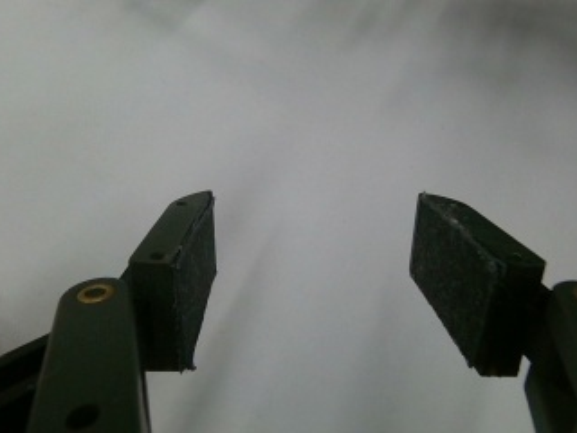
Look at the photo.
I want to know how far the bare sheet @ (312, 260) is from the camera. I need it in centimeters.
approximately 18 cm
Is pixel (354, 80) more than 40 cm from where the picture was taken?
no
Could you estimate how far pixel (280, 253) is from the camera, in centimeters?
approximately 18 cm
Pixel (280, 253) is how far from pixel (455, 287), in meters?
approximately 0.10 m
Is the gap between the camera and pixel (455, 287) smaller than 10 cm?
yes
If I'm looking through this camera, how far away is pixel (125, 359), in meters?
approximately 0.05 m
